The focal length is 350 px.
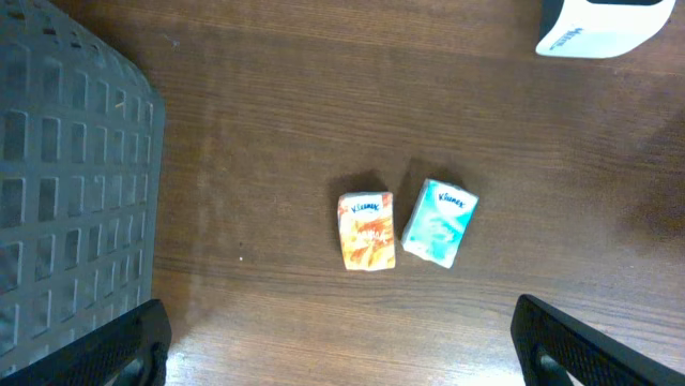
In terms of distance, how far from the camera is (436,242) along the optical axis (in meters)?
0.342

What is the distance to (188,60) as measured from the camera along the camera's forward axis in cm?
37.0

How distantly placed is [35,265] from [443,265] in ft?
1.043

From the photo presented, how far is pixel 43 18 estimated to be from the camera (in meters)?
0.204

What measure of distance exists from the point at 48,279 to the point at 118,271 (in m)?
0.079

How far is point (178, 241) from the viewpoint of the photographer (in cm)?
38.1

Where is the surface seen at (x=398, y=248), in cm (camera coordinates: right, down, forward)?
(5.9, 5.8, 37.3)

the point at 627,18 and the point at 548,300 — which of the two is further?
the point at 548,300

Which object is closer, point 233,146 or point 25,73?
point 25,73

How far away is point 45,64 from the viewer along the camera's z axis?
0.652 ft

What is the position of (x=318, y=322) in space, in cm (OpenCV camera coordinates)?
(-2.7, 14.0, 38.0)

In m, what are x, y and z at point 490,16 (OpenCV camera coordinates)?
(0.153, -0.184, 0.357)

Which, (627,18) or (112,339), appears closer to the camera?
(112,339)

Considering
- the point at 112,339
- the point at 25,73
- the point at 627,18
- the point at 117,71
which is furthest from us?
the point at 627,18

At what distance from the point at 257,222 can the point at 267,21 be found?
213 millimetres

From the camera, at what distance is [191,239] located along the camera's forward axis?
0.380 m

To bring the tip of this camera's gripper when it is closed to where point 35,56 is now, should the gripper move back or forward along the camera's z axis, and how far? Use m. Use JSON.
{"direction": "forward", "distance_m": 0.097}

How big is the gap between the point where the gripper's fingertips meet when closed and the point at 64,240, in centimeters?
22.8

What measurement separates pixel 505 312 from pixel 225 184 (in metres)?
0.332

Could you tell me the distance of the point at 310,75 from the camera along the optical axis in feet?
1.203

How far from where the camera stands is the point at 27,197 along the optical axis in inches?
7.71

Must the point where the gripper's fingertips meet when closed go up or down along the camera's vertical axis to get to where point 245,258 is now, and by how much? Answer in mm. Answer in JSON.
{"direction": "down", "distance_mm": 37}

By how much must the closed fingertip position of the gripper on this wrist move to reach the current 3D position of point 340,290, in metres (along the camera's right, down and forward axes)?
(-0.002, 0.070, 0.282)

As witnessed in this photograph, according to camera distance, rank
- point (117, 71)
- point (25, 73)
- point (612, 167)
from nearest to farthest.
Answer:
point (25, 73) < point (117, 71) < point (612, 167)

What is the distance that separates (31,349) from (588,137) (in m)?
0.494

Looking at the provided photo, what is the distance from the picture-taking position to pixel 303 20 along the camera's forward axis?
0.364 meters

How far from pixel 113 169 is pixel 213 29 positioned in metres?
0.187
